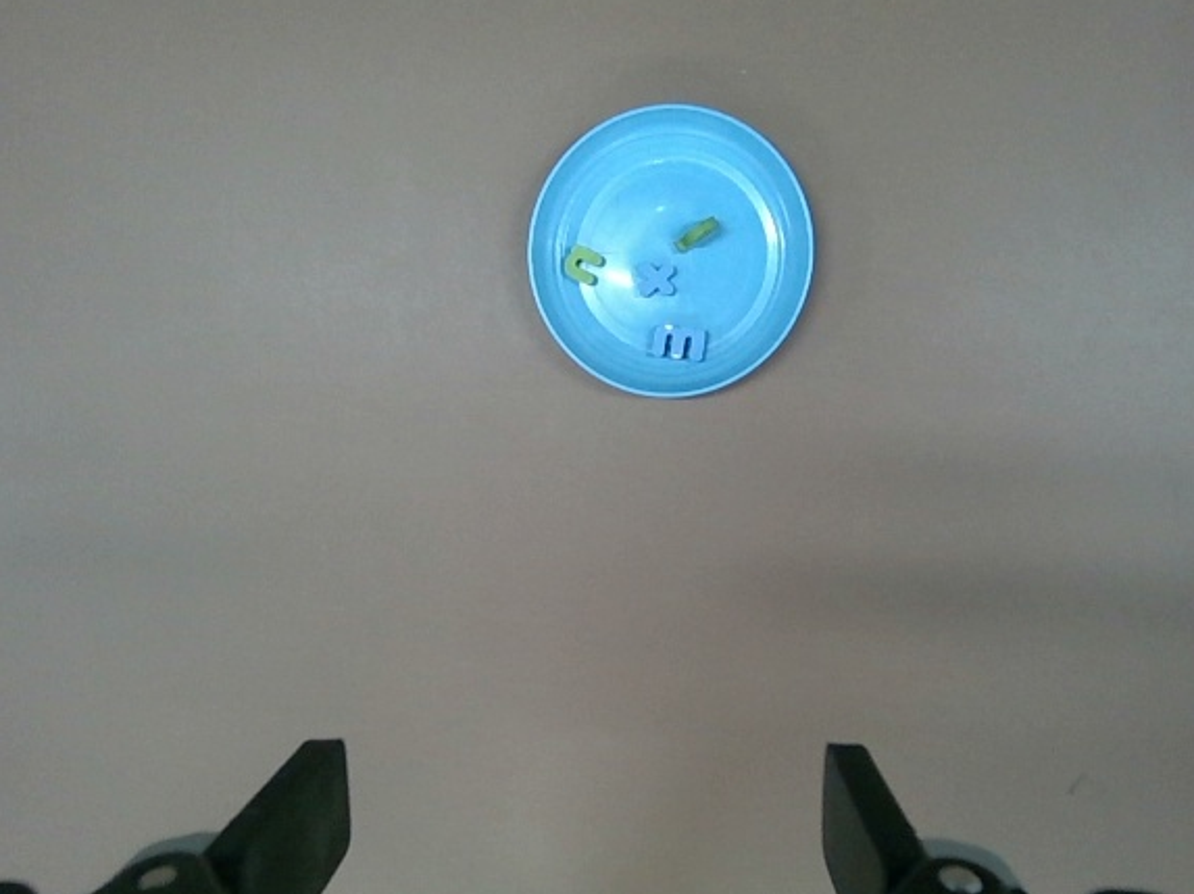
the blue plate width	19.7 centimeters
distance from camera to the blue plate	57.9 centimeters
